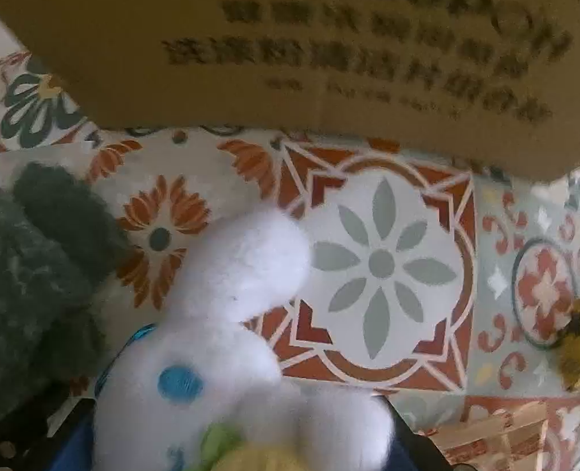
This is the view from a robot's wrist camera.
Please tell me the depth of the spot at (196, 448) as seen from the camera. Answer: 7.0 cm.
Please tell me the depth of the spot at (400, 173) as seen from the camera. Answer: 15.1 cm.
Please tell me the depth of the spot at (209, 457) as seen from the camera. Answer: 6.8 cm.
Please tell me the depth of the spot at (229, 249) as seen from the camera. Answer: 10.4 cm.
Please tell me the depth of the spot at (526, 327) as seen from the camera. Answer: 13.6 cm.
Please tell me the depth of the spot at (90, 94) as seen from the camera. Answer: 11.8 cm.
